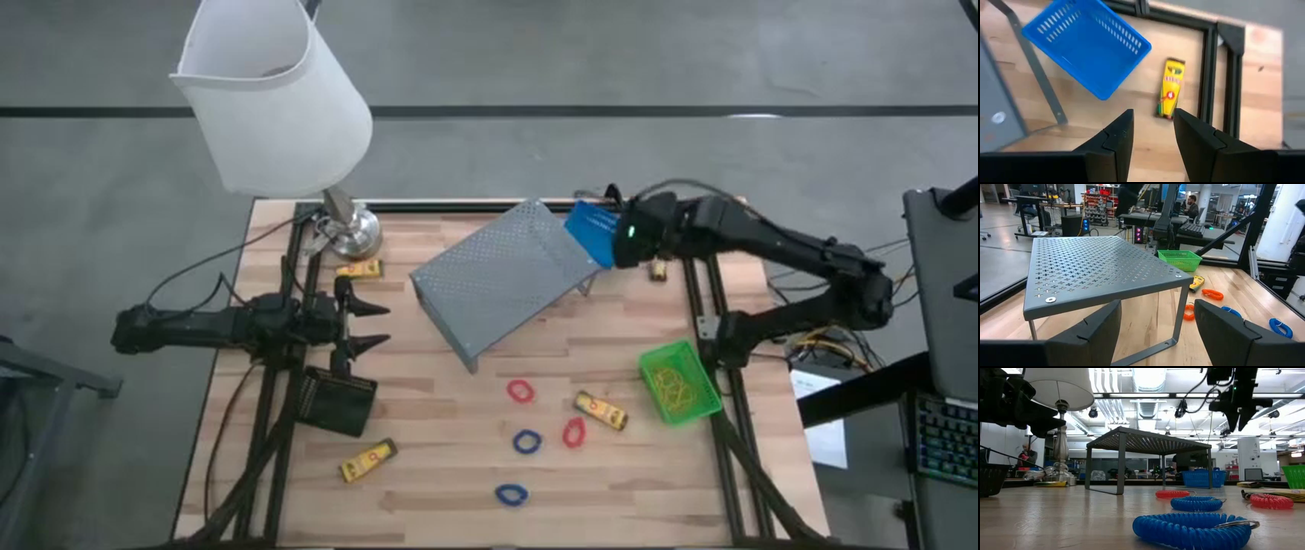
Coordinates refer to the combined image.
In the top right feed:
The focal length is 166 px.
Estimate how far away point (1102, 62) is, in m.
0.296
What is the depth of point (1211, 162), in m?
0.064
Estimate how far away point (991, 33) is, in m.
0.275
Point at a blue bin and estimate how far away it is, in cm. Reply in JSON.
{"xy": [1089, 45], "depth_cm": 29.6}
